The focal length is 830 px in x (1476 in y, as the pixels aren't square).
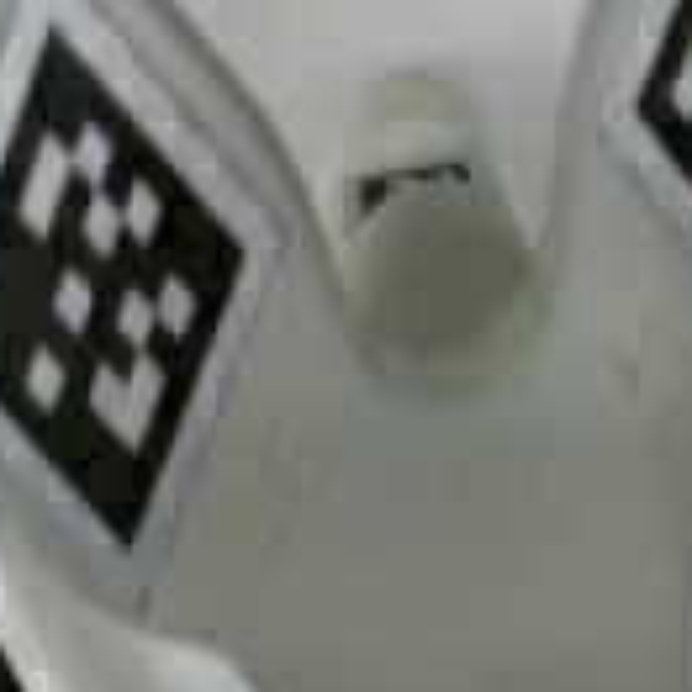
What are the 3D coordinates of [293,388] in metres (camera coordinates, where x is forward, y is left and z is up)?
(0.081, 0.005, -0.002)

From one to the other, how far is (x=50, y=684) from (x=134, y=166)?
5.81 inches

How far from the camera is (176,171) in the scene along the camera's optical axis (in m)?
0.078

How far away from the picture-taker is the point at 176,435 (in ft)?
0.267

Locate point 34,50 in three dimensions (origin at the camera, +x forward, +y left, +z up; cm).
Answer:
(7.8, 2.7, 1.5)

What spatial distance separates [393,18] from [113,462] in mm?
116

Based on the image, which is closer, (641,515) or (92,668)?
(641,515)

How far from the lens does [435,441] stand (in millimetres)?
81

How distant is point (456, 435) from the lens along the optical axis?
8.1 cm

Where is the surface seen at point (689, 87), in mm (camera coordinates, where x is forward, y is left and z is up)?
(76, -32, 14)

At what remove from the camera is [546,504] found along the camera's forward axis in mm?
82

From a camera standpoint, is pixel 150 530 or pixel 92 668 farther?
pixel 92 668

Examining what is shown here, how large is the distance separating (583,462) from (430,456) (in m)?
0.015

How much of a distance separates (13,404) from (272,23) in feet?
0.365

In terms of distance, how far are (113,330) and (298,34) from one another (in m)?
0.111

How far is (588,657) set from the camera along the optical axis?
84 mm

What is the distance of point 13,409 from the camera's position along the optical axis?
8.2cm

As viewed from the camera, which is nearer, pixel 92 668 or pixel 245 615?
pixel 245 615

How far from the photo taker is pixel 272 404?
0.081m

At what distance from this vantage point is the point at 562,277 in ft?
0.259

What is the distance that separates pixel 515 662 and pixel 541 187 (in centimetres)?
11.7
